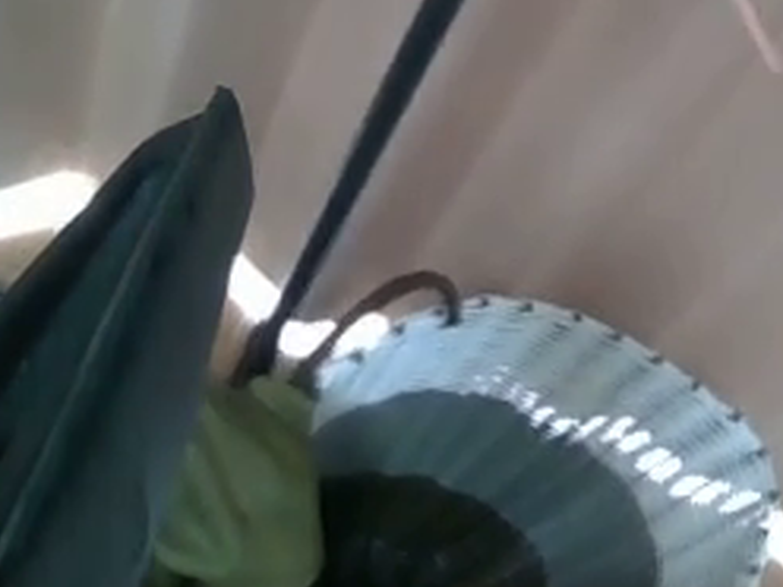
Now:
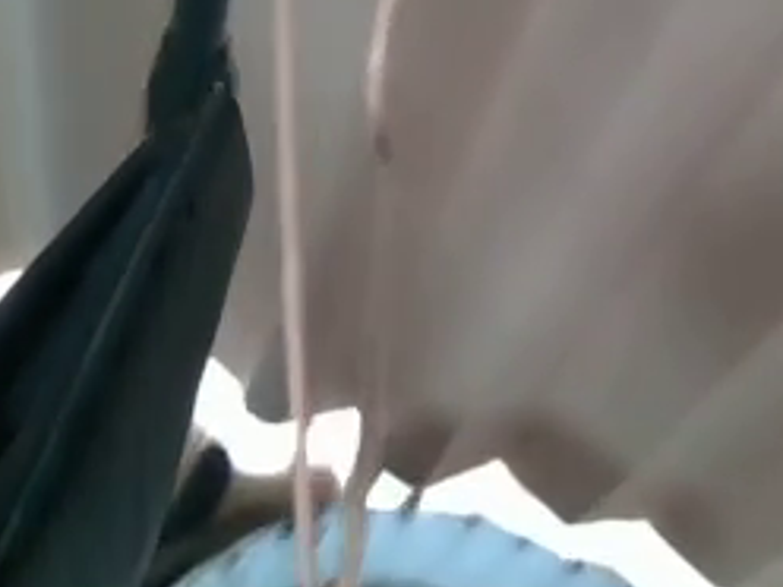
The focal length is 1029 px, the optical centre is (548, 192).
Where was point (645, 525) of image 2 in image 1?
hidden
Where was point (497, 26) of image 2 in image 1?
out of view
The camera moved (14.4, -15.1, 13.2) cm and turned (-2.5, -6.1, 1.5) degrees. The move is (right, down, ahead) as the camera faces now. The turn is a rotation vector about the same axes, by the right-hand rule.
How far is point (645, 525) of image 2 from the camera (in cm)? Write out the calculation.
Match in image 1: hidden, so can't triangulate
Depth ≈ 113.0 cm
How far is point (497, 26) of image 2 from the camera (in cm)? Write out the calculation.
Match in image 1: out of view, so can't triangulate
Depth ≈ 64.2 cm
